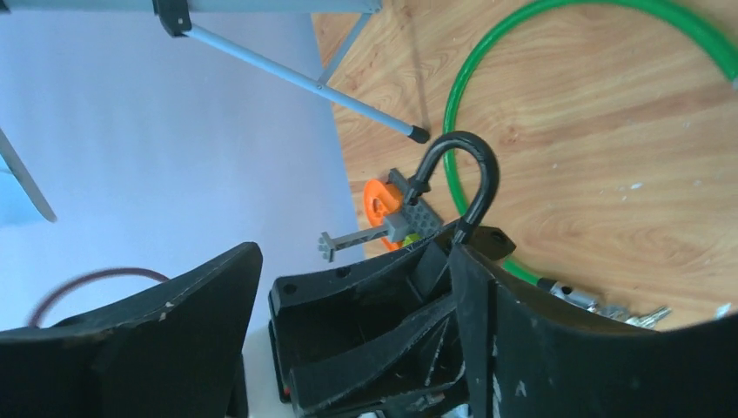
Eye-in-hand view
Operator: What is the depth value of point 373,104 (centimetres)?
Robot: About 59.9 centimetres.
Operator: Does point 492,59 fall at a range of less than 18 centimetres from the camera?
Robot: No.
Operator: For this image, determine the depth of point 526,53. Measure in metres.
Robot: About 0.346 metres.
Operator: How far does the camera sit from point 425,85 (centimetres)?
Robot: About 48.1 centimetres.
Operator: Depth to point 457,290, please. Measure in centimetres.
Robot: About 13.2 centimetres.
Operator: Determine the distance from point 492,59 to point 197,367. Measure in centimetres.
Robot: About 38.4 centimetres.
